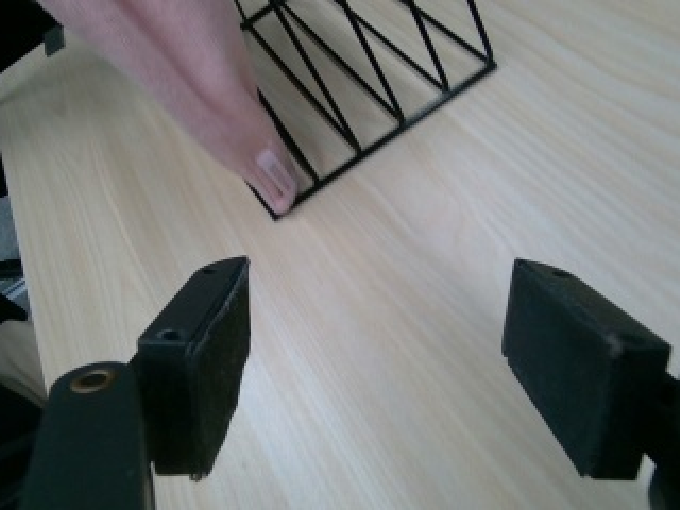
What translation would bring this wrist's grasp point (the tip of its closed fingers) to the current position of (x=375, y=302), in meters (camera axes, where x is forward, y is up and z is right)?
(0.118, -0.015, 0.010)

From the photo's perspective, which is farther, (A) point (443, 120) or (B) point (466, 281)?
(A) point (443, 120)

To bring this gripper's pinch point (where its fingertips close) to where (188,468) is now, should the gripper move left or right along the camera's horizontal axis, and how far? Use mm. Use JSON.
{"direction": "left", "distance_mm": 31}

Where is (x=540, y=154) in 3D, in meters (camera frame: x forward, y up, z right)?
(0.237, 0.052, 0.103)

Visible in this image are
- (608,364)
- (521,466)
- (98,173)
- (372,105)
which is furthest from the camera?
(98,173)

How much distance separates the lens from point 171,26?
0.629 ft

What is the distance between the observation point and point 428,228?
0.785 feet

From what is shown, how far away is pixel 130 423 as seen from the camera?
58 millimetres

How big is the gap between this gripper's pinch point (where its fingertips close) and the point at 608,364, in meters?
0.06

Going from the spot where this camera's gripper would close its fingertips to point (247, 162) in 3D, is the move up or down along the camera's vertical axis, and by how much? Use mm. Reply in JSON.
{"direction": "up", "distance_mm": 56}

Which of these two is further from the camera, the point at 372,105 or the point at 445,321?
the point at 372,105

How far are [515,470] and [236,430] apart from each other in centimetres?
12.7

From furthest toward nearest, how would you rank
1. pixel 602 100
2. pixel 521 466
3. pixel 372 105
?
pixel 372 105 → pixel 602 100 → pixel 521 466

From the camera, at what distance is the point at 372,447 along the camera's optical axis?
0.20 m

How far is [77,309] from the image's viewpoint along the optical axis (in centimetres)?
29.5

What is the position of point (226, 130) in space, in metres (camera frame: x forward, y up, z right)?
(0.220, 0.060, -0.054)

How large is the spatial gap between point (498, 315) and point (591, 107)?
122 millimetres

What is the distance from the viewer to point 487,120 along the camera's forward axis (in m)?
0.26

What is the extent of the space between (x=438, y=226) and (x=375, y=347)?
70 millimetres

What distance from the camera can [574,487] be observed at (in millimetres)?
173

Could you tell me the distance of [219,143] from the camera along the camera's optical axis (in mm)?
221

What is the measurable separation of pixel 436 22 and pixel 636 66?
122 millimetres

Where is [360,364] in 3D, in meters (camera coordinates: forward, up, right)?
(0.219, -0.052, 0.010)

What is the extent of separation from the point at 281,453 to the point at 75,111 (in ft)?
1.17

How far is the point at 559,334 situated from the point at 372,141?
0.699 ft

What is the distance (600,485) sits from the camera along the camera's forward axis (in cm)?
17.1
